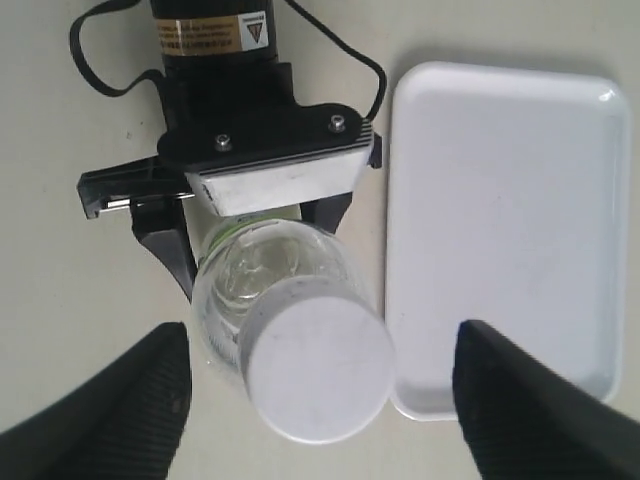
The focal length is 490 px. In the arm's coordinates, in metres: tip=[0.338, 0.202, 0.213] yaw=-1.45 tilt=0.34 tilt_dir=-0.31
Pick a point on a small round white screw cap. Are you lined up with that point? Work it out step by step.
Small round white screw cap: pixel (318, 373)
Where the gripper would land: (324, 358)
Offset right in the picture ≈ -0.001 m
Offset up in the picture ≈ -0.004 m
Picture right, in the arm's axes = (cos(yaw), sin(yaw)) = (cos(-1.45), sin(-1.45)) = (0.121, -0.993)
Picture up, in the arm's axes = (-sin(yaw), cos(yaw)) = (0.993, 0.121)
Move = offset right · picture right + offset up · picture up = -0.001 · (0.121, -0.993) + (-0.004) · (0.993, 0.121) = (-0.004, 0.001) m
New position = tip + move = (0.338, 0.202) + (-0.004, 0.001) = (0.334, 0.203) m
Length of the move = √((-0.004)² + 0.001²) = 0.004 m
Lined up (within 0.02 m)? 0.004 < 0.02, so yes
